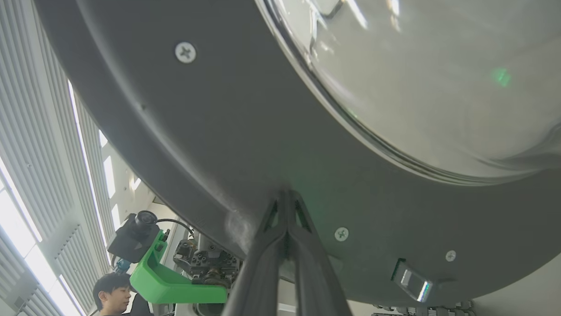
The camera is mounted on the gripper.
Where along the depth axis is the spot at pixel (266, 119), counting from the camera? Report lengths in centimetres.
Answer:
That's 10.2 centimetres.
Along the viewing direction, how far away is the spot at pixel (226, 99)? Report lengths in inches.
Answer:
Close to 3.9 inches.
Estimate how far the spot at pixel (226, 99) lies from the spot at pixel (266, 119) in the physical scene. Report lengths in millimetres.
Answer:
Just about 19 millimetres.
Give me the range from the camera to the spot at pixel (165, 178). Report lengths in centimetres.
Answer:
I'd estimate 9.8 centimetres.
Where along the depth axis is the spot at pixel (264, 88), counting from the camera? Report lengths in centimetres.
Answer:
Depth: 10.1 centimetres.
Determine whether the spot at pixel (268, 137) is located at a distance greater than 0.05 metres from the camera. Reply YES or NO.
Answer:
YES
